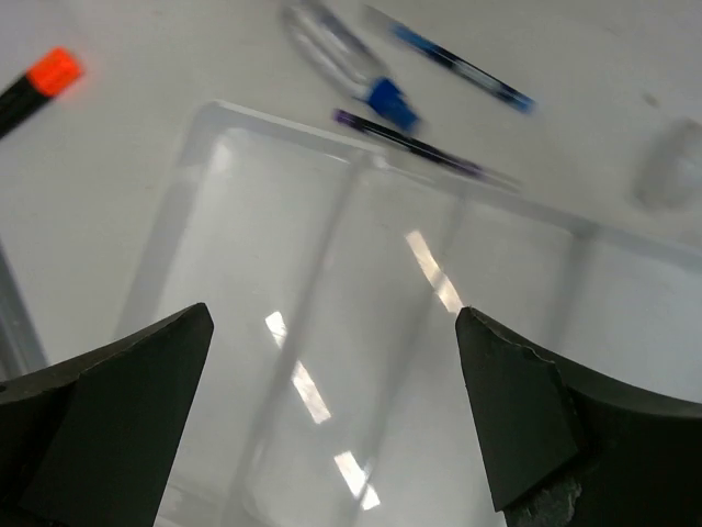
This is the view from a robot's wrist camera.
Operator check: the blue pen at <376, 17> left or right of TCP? right
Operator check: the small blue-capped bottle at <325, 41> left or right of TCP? left
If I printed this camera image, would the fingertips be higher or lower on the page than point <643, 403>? higher
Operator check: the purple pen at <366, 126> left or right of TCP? right
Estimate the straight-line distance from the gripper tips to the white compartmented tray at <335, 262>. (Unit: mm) about 158 millimeters
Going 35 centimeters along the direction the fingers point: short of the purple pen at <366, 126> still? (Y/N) N
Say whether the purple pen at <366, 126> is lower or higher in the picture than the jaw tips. higher
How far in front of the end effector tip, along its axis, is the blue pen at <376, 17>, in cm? about 26.7 centimeters
